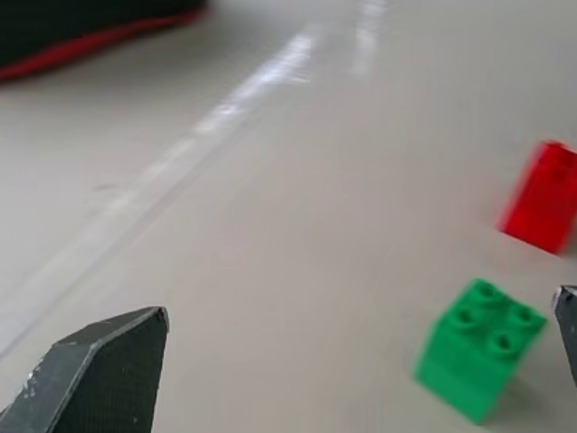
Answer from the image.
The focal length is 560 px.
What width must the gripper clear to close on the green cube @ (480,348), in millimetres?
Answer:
30 mm
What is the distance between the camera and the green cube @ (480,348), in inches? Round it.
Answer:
8 in
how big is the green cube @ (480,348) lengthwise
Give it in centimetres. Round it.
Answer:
5 cm
